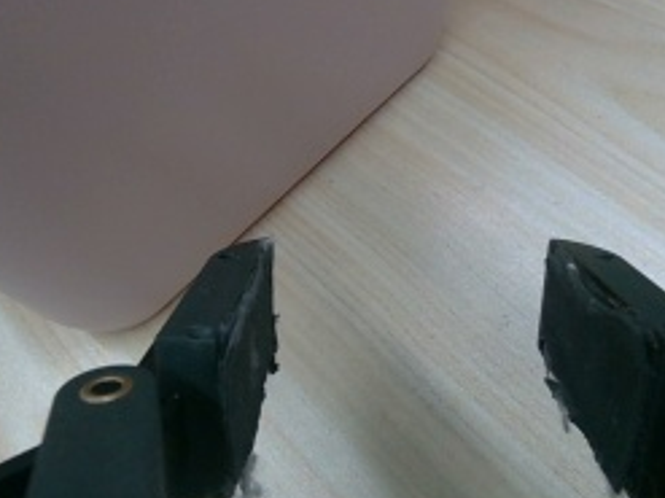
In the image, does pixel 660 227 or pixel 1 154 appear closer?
pixel 1 154

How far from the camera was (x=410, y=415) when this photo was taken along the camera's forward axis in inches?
5.38

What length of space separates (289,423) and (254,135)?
0.070 m

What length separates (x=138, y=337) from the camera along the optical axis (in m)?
0.159

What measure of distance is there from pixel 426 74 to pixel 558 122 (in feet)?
0.144

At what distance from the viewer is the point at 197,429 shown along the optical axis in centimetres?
7.6

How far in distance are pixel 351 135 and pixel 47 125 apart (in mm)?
94

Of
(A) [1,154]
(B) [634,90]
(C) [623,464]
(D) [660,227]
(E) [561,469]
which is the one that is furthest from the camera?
(B) [634,90]

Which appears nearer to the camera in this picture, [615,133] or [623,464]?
[623,464]

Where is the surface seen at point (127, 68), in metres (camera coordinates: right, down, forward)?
(-0.037, -0.033, 0.107)

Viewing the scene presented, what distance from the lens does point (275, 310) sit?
0.155 meters

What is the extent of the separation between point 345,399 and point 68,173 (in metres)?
0.079

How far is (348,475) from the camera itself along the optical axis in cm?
13.3

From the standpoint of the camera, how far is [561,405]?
0.132m

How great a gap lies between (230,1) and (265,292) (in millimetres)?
59

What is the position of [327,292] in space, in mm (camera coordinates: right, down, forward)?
(-1, 11, 155)

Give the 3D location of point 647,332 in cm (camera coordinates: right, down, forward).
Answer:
(3.7, 1.0, 6.8)

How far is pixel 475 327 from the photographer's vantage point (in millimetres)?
144

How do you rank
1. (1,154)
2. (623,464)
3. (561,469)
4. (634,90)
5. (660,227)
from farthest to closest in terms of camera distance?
1. (634,90)
2. (660,227)
3. (561,469)
4. (1,154)
5. (623,464)

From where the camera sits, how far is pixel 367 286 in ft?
0.505

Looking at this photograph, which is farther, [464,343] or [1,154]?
[464,343]

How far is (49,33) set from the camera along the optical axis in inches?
3.69

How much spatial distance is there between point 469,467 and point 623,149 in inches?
3.81
